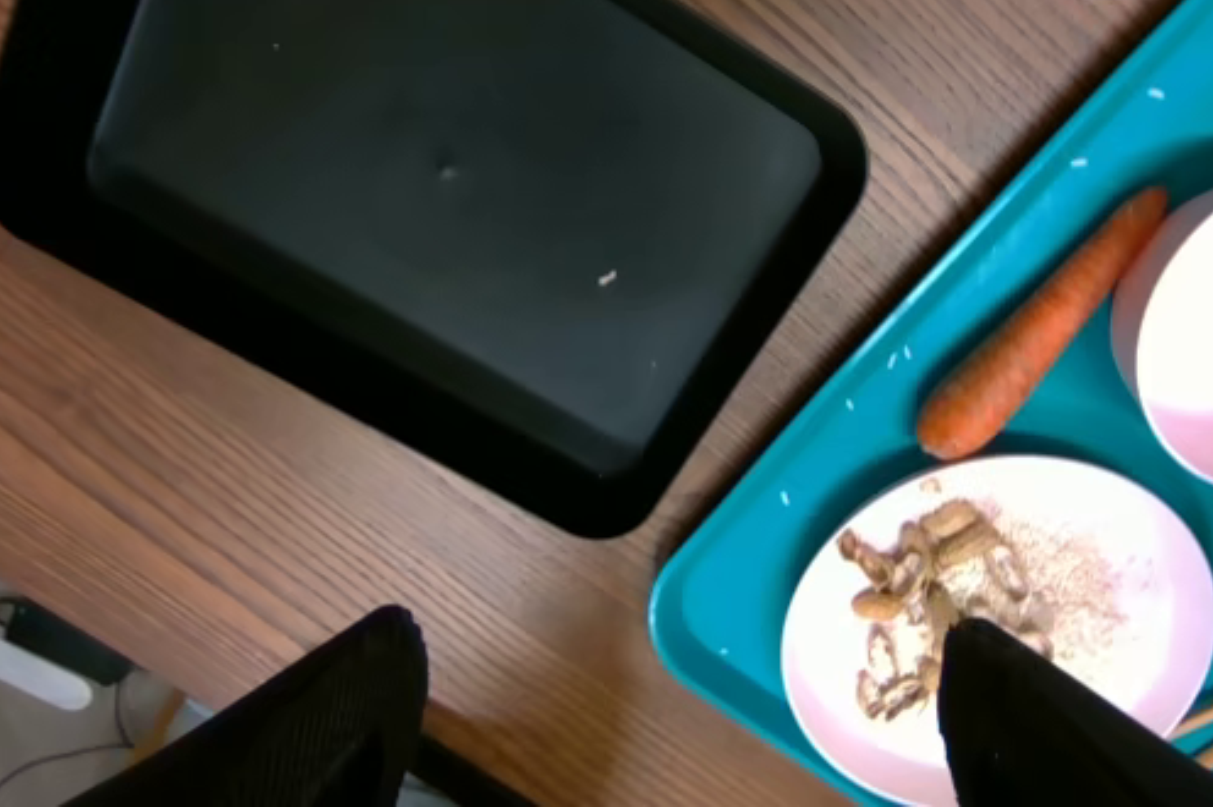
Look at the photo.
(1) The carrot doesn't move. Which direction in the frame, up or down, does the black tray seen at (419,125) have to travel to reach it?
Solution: down
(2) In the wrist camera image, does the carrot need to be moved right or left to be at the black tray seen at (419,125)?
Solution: left
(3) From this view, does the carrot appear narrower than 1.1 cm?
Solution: No
